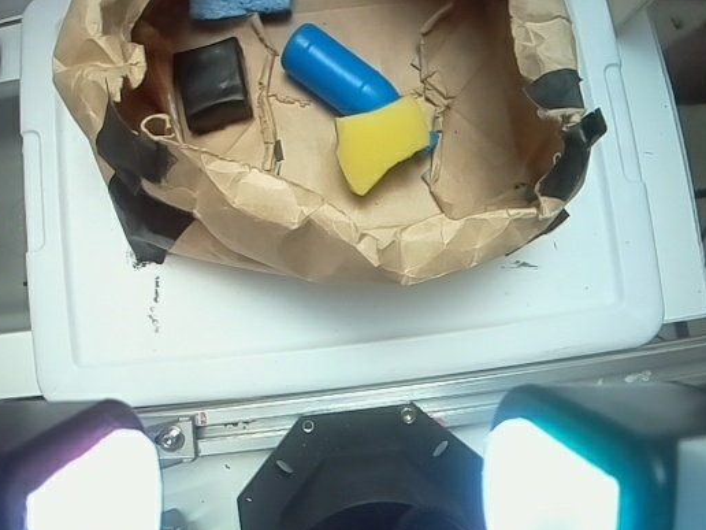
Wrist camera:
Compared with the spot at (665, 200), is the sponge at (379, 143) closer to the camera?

Yep

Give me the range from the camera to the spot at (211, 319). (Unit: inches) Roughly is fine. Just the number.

10

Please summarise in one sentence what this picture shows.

The picture shows a robot's or hand-held gripper's view of a crumpled brown paper bag holding a few blue, yellow and black objects on a white plastic surface.

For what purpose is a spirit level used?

A spirit level is used to check whether a surface is truly horizontal or vertical.

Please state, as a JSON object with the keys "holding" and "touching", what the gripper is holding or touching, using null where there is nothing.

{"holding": null, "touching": null}

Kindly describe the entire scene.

An open brown paper bag, patched with black tape, rests on a white plastic surface and contains several items, including a blue cylindrical object, a yellow piece resembling a sponge, and a black block. A metal rail runs across the area below the white surface. Parts of the gripper, including a dark central piece and two brightly lit shapes, appear along the lower edge.

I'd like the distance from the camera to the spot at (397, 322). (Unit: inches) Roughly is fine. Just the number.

11

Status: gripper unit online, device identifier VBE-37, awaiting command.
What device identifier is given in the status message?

The device identifier is VBE-37.

